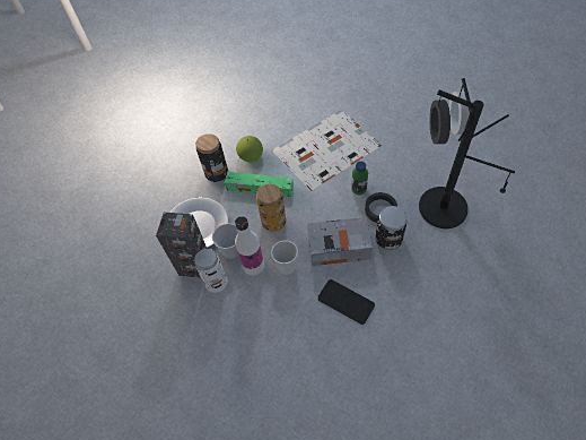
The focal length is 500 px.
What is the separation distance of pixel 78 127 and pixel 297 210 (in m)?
0.805

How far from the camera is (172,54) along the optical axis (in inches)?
75.13

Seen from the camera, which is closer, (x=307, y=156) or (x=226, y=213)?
(x=226, y=213)

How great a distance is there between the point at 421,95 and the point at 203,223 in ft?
2.890

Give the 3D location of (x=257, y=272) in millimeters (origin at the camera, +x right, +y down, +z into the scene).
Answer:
(-93, 142, 1386)

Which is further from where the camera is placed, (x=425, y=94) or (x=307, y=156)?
(x=425, y=94)

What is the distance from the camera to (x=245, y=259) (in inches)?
51.89

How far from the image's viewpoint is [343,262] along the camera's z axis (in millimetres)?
1396

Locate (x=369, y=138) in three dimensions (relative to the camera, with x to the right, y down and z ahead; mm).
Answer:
(257, -271, 1636)

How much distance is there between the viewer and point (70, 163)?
165.0 cm

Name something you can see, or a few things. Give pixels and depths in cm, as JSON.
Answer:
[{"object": "jar", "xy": [391, 227], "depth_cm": 131.2}, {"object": "phone", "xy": [346, 301], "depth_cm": 132.5}, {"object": "bottle", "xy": [248, 248], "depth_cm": 127.4}, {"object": "box", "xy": [340, 241], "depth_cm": 135.4}]

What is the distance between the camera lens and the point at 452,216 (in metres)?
1.437

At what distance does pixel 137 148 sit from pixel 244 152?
14.52 inches

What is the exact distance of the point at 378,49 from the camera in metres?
1.875

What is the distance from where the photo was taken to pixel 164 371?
4.170 ft

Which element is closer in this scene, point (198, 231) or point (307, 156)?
point (198, 231)

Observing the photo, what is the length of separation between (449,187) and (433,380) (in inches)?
20.58

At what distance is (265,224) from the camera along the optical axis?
1437mm
